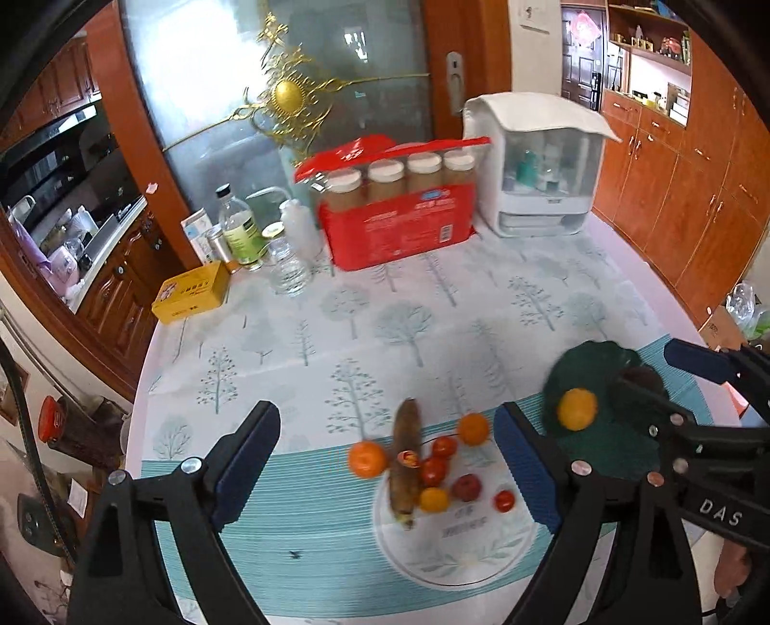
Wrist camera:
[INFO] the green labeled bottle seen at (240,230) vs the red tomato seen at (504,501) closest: The red tomato.
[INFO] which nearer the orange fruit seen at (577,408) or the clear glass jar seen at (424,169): The orange fruit.
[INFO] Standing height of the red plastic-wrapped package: 22.3 cm.
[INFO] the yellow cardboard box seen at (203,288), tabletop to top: 4.7 cm.
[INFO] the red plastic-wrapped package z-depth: 44.0 cm.
